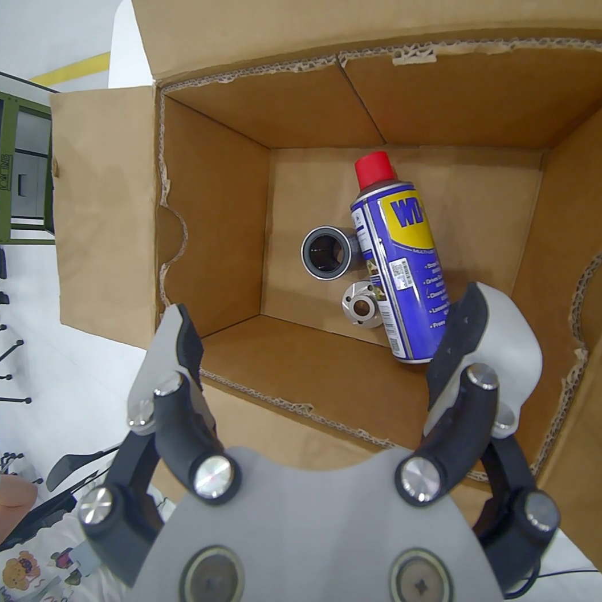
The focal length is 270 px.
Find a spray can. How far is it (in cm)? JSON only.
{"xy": [387, 212], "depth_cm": 23.2}
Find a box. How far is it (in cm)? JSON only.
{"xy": [547, 132], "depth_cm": 19.0}
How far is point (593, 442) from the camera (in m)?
0.120
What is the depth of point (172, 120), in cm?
21.2
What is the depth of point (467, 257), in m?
0.272
